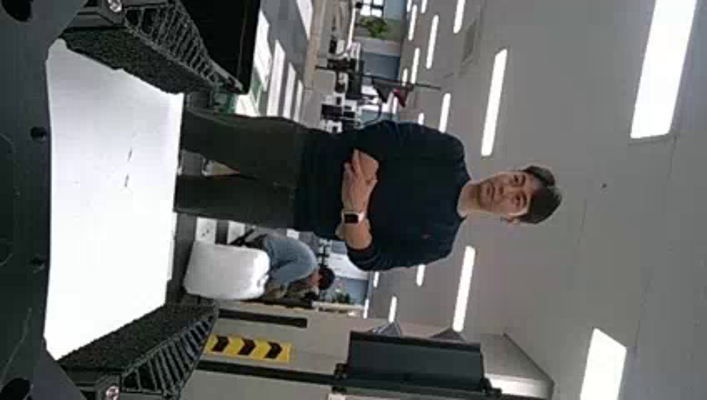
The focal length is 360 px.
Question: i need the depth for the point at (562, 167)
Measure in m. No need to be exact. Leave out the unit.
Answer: 2.9

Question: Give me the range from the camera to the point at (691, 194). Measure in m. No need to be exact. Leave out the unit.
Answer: 1.7

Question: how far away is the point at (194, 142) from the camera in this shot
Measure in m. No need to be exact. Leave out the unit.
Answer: 1.2

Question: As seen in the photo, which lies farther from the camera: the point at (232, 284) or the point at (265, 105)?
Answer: point at (265, 105)

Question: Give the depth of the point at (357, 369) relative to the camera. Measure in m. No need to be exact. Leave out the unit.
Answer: 1.9

